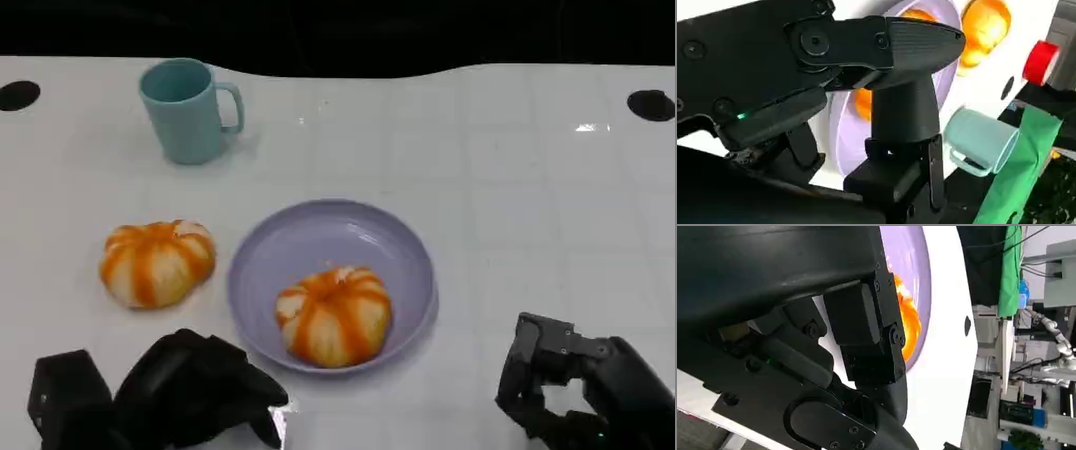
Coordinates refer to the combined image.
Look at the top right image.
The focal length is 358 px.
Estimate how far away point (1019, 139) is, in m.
1.151
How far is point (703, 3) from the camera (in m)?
0.165
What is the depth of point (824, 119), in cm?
28.7
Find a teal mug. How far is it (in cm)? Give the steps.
Location: (974, 141)
Endpoints: (965, 170), (988, 117)
Size in the image = √((988 − 965)² + (170 − 117)²) = 58 px
True size ≈ 9.4 cm
Distance = focal length × true size ÷ size in the image = 358 × 9.4 ÷ 58 = 58.0 cm
